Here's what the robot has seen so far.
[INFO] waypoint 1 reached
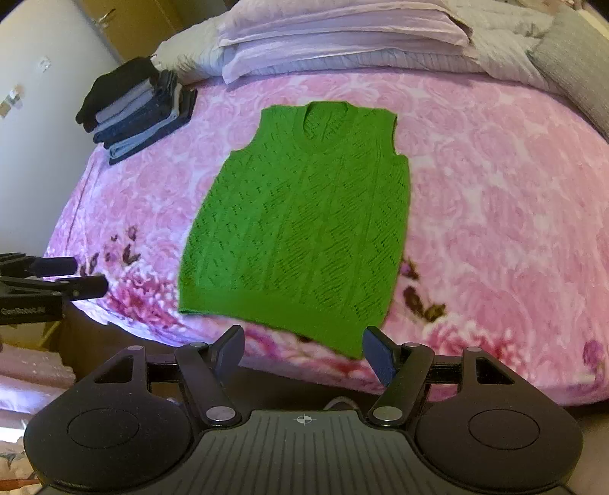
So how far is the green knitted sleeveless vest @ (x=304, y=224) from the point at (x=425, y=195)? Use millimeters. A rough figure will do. 243 millimeters
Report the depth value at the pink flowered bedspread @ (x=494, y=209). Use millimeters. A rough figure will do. 424 millimeters
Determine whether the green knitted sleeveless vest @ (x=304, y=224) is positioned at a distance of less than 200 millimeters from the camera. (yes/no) no
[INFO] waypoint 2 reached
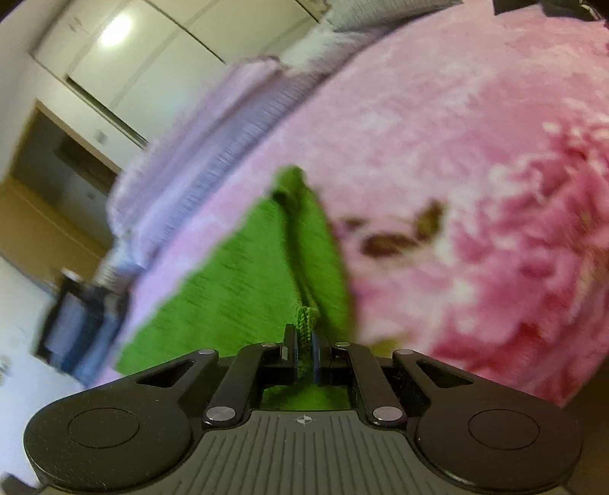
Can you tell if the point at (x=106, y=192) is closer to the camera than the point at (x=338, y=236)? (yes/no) no
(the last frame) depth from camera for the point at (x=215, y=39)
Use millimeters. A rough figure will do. 1629 millimeters
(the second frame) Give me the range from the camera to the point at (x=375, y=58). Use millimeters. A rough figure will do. 531 millimeters
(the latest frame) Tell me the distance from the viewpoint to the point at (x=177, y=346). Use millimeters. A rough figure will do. 239 millimeters
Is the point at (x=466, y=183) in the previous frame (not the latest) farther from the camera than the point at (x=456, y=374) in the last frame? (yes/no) yes
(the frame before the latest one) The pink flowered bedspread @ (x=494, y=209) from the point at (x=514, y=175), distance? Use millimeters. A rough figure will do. 126 millimeters
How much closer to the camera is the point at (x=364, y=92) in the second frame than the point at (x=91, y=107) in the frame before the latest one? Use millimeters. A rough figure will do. 154 millimeters
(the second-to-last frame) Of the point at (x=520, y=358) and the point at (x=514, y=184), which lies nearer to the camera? the point at (x=520, y=358)
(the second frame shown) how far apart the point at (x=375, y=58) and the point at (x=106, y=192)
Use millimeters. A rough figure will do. 3150 millimeters
